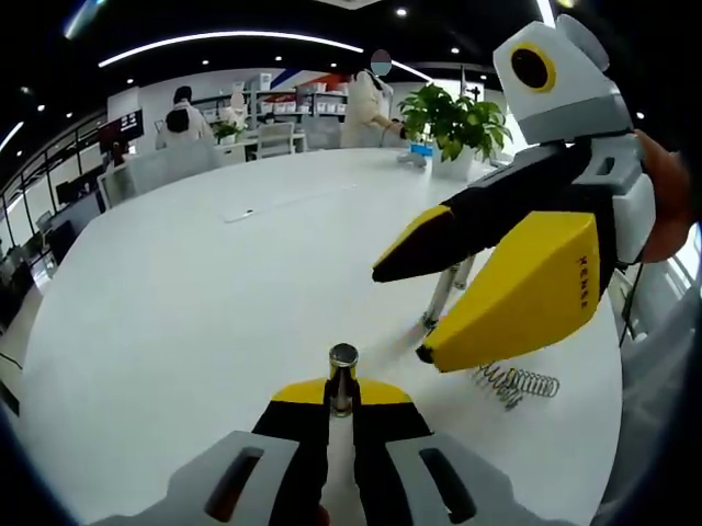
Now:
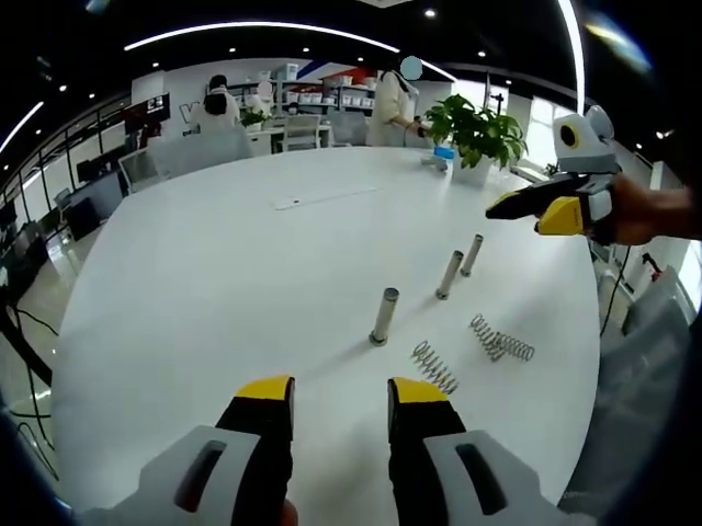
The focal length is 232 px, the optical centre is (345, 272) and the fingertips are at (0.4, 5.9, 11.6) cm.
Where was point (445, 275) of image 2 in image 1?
[433, 294]
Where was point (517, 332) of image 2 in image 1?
[535, 367]
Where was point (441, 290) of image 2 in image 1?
[431, 317]
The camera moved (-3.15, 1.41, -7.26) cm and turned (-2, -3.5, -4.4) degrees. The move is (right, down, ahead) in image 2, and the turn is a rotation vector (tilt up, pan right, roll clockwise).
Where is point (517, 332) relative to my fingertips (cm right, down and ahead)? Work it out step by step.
Match in image 1: (535, 367)
Lens distortion: too large to triangulate
Estimated depth ≈ 20.8 cm
Right of the camera ≈ 19.9 cm
Down from the camera ≈ 6.9 cm
From the fingertips = (right, down, depth) - fingertips = (19.9, 6.9, 20.8) - (0.4, 5.9, 11.6) = (19.5, 1.0, 9.2) cm
Would closing now pinch that exact spot? no
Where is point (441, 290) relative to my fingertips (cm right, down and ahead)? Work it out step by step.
Match in image 1: (431, 317)
Lens distortion: small
Without the rotation = (431, 317) rotated by (2, 3.5, 4.4) degrees = (443, 317)
Shift in y = 317 - 290 = 27 px
Pixels from centre = 317 - 272 = 45 px
Depth = (focal length * move down - pixels from centre * move ahead) / shift = (232 * 1.41 - 45 * (-7.26)) / 27 = (327.12 - (-326.7)) / 27 = 653.82 / 27 = 24.2 cm
Right of the camera ≈ 10.7 cm
Down from the camera ≈ 2.0 cm
From the fingertips = (right, down, depth) - fingertips = (10.7, 2.0, 24.2) - (0.4, 5.9, 11.6) = (10.3, -3.9, 12.6) cm
Would closing now pinch that exact spot? no
